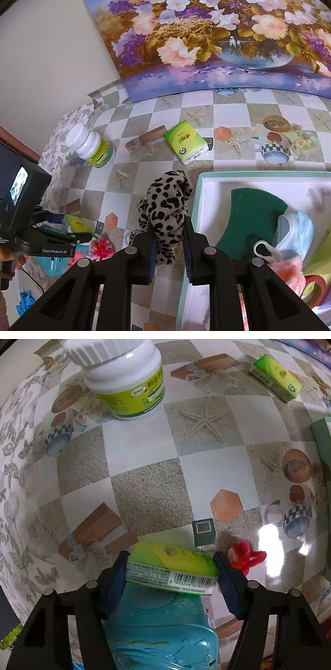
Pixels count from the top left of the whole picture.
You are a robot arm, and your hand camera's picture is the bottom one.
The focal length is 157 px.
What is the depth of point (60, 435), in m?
0.136
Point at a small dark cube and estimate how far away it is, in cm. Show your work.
Location: (203, 531)
Endpoints: (202, 519), (206, 545)
Size in the image = √((206 - 202)² + (545 - 519)²) = 26 px
Real size ≈ 2.5 cm
Depth = focal length × real size / size in the image = 157 × 2.5 / 26 = 15.1 cm
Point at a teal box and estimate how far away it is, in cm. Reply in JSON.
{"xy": [163, 632], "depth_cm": 6.5}
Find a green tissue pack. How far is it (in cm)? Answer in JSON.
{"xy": [171, 569], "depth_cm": 9.7}
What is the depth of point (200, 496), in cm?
13.8
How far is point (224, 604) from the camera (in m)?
0.150
